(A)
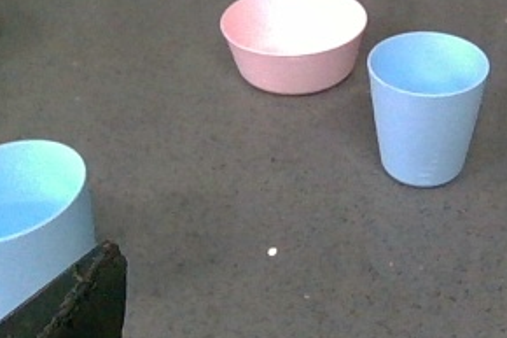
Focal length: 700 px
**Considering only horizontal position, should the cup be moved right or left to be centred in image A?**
left

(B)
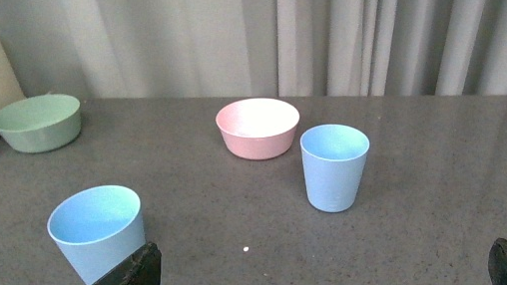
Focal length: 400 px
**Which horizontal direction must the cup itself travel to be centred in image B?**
left

